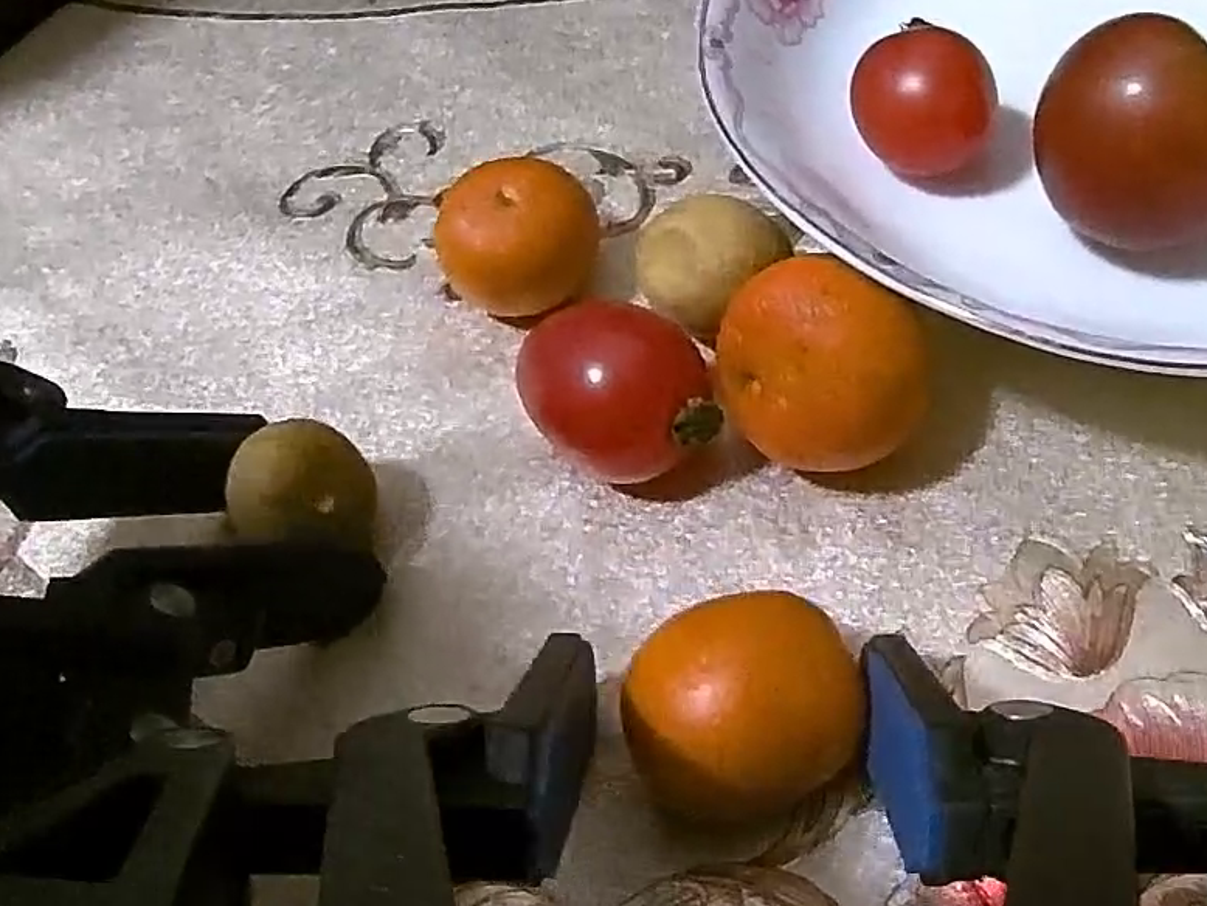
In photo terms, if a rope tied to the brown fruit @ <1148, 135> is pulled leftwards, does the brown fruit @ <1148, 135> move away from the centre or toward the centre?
toward the centre

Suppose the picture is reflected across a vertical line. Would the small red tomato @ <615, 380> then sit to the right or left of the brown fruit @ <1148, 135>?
right

